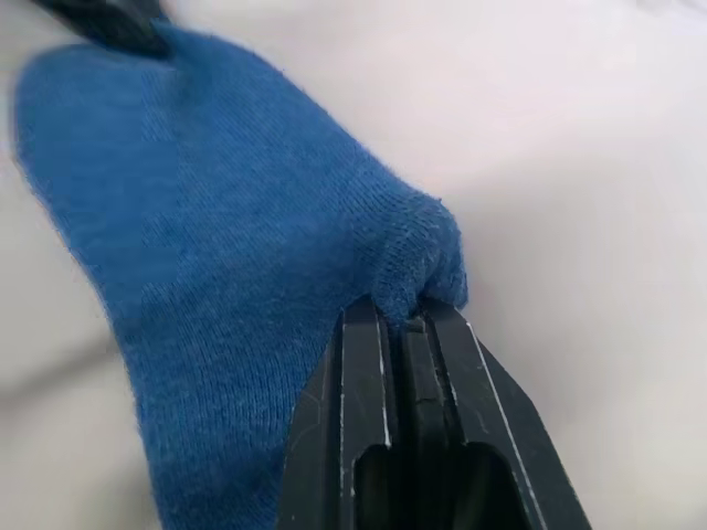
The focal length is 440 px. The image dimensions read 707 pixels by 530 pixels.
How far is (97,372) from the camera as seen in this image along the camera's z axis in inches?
3.84

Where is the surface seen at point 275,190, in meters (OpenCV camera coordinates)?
(-0.018, -0.019, 0.109)

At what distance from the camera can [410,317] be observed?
0.082 m

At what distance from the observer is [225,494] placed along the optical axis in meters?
0.080

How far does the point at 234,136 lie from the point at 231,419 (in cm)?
7.4

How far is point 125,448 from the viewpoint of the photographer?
8.8 cm

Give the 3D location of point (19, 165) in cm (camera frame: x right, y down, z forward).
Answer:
(-8.9, -2.7, 11.6)

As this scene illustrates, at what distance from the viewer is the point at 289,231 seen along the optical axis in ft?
0.335

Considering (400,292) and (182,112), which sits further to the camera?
(182,112)

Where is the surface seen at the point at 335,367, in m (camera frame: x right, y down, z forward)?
(-0.002, 0.016, 0.068)

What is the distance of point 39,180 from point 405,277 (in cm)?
9.9

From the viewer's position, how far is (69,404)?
9.4 cm

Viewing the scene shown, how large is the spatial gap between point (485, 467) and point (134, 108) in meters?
0.124

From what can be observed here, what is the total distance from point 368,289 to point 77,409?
0.224ft

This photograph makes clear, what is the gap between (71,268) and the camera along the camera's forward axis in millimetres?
106

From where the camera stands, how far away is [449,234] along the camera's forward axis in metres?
0.091

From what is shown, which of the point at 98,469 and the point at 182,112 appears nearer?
the point at 98,469

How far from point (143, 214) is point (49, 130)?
4.1 centimetres

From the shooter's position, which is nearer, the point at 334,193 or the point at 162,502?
the point at 162,502

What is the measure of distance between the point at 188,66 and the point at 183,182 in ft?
0.146

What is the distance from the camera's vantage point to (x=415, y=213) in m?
0.091
